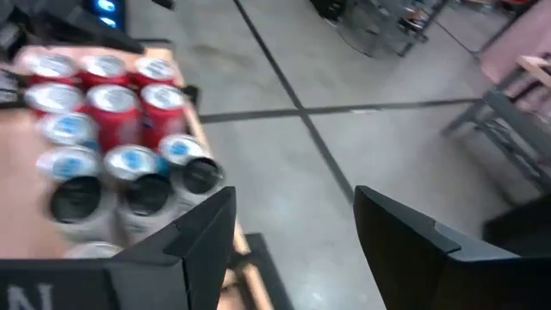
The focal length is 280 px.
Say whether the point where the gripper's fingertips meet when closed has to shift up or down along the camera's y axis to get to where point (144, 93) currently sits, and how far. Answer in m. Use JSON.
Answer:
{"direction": "up", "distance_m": 0.115}

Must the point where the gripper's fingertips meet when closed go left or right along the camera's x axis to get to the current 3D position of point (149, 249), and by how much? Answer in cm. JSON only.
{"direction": "left", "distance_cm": 3.7}

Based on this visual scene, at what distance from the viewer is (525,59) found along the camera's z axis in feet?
6.427

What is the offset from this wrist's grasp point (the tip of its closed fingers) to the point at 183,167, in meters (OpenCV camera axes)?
(-0.119, -0.004, 0.231)

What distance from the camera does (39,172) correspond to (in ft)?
1.566

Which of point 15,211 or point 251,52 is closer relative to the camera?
point 15,211

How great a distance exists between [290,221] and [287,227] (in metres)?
0.043

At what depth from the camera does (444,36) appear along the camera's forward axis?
437.5 cm

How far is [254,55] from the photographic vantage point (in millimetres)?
2356

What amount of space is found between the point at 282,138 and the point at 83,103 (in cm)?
152.9

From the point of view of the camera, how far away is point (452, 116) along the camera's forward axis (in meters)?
2.841

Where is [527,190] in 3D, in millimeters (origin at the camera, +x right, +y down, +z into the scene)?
(2202, 307, 2391)

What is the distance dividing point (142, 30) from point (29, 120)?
1852 millimetres

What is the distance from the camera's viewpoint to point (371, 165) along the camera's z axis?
6.603 ft

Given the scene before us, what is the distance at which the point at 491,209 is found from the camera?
7.023 ft

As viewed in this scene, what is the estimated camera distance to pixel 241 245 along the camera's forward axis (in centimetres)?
50.7

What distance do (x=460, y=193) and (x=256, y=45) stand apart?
2.063m

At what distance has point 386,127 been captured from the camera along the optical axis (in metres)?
2.354

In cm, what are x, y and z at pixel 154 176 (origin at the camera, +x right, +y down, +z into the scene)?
(-13.6, 2.4, 32.1)

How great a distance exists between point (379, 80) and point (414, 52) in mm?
1193

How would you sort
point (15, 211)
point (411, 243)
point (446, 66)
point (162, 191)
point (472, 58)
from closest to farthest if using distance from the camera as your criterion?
point (411, 243), point (162, 191), point (15, 211), point (446, 66), point (472, 58)

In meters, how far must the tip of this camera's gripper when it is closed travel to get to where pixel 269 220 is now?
1.421

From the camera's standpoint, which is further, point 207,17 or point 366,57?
point 366,57

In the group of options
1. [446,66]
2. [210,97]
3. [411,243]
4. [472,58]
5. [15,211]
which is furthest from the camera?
[472,58]

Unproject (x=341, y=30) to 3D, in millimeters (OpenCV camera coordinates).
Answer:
(789, -1438, 3208)

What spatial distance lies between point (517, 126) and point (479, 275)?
2810mm

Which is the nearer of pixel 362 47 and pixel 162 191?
pixel 162 191
